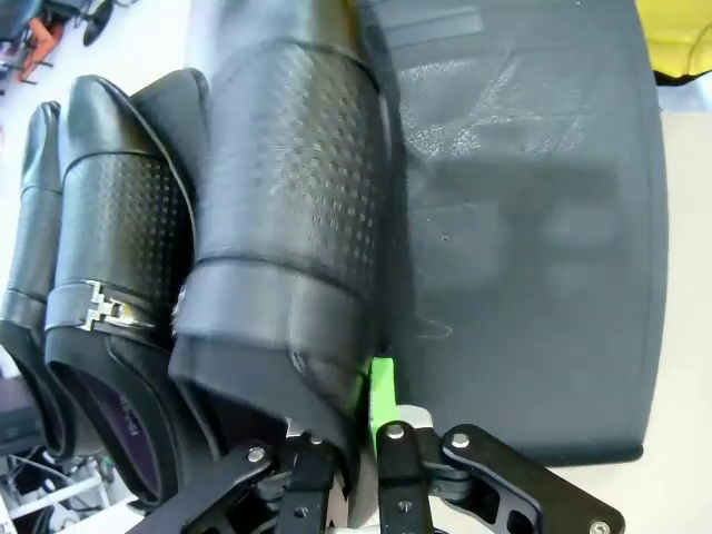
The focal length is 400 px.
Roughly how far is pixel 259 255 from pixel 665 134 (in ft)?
0.890

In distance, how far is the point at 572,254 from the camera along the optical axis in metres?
0.161

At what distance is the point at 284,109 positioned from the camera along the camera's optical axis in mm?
130

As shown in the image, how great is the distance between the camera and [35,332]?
0.665 ft

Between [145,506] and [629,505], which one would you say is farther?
[629,505]

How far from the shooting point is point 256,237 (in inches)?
4.71

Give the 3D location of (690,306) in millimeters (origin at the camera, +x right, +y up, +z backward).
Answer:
(224, -23, -207)

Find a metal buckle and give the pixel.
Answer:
(105, 306)

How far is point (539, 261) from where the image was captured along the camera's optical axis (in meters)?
0.168

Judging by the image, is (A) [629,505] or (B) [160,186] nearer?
(B) [160,186]

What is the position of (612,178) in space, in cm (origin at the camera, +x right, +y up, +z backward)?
(10.8, 4.0, -14.6)

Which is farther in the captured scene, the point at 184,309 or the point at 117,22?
the point at 117,22

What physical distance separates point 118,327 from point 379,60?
173mm

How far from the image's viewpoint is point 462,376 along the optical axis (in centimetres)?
19.6

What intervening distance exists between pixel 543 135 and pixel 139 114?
0.216 m

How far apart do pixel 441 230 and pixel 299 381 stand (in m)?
0.103

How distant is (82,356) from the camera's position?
6.23 inches

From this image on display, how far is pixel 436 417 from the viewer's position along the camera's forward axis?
0.208 metres
